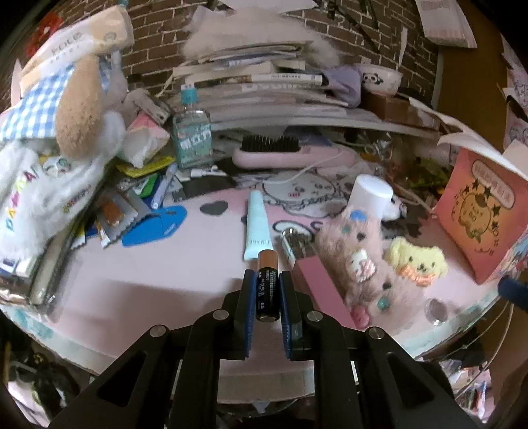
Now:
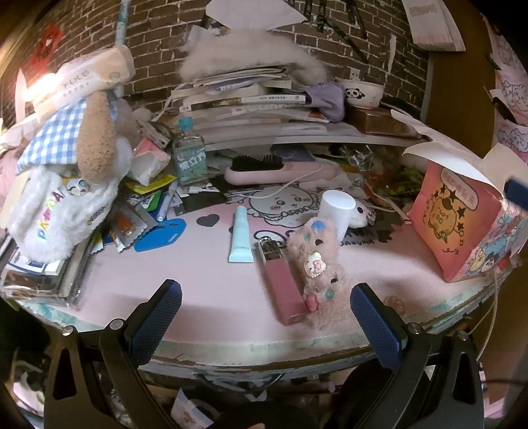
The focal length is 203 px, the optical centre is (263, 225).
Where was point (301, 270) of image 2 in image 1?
[340, 272]
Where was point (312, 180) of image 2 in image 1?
[331, 166]
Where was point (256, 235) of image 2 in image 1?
[276, 226]
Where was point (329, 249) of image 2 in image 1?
[374, 246]
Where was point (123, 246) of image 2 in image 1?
[108, 239]
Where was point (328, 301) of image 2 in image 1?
[383, 313]
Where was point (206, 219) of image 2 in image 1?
[212, 207]
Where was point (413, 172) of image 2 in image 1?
[430, 164]
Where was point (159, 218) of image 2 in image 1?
[154, 205]
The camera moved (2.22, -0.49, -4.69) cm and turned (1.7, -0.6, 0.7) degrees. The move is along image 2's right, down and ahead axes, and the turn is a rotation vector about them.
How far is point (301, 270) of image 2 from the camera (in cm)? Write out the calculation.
In image 1: (340, 272)
Lens distortion: too large to triangulate
Estimated depth ~ 18.0 cm
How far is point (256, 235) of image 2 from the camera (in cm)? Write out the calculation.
In image 1: (276, 226)
Lens distortion: small
With the camera's turn undone = (276, 226) rotated by (-1.7, 0.6, -0.7) degrees = (278, 232)
Disparity in x = 278 - 256 = 22 px
Pixels from centre = 278 - 263 = 15 px
Depth = (focal length * move right - pixels from centre * move ahead) / disparity = (203 * 2.22 - 15 * (-4.69)) / 22 = (450.66 - (-70.35)) / 22 = 521.01 / 22 = 23.7 cm
